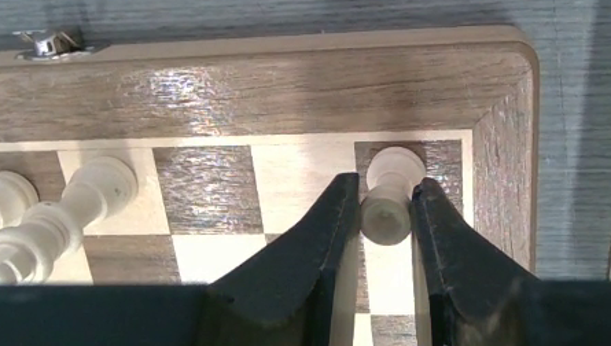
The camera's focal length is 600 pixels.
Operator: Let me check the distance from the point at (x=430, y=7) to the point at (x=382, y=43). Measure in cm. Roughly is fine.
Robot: 2 cm
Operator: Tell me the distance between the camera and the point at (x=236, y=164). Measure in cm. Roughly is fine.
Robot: 18 cm
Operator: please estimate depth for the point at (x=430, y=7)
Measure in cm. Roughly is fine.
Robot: 17 cm
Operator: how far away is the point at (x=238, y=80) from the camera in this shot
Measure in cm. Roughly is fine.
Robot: 17 cm
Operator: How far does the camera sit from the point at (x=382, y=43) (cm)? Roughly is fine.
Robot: 16 cm
